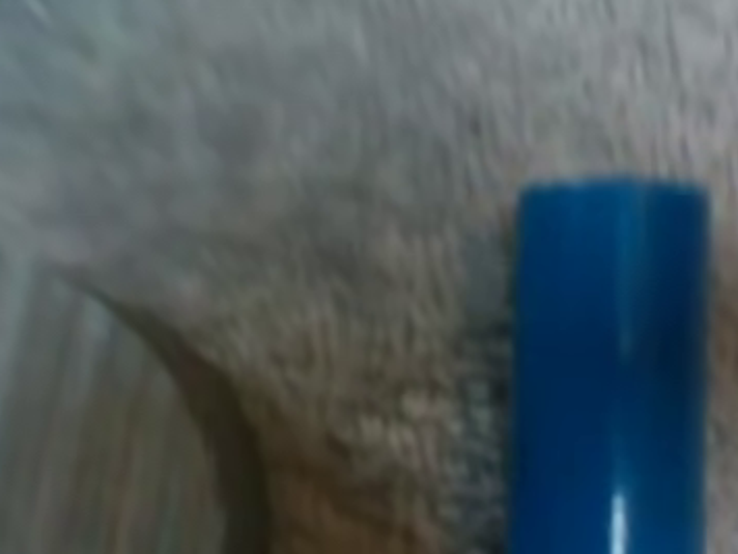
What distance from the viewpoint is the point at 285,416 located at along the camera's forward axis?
0.389ft

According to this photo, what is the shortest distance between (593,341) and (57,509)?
44mm

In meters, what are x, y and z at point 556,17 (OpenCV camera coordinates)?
(0.018, -0.025, 0.123)

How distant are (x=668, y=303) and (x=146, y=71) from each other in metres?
0.054

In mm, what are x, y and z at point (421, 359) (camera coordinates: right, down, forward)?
(5, 8, 119)

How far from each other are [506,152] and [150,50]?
0.113 feet

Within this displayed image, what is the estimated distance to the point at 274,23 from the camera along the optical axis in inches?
4.87

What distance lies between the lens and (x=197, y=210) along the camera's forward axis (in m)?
0.122

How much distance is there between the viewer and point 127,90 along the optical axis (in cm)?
12.3

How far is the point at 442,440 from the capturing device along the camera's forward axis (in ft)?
0.387

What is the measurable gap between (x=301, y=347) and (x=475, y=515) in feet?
0.075

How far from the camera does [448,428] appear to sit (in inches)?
4.65

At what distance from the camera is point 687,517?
10.4 cm

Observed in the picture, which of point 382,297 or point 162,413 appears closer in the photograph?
point 162,413

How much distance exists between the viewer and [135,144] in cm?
12.3

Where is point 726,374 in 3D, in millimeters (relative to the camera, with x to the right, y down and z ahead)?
(34, 9, 118)

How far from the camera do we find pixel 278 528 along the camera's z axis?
4.62 inches

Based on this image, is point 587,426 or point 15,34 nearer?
point 587,426

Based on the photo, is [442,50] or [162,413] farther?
[442,50]
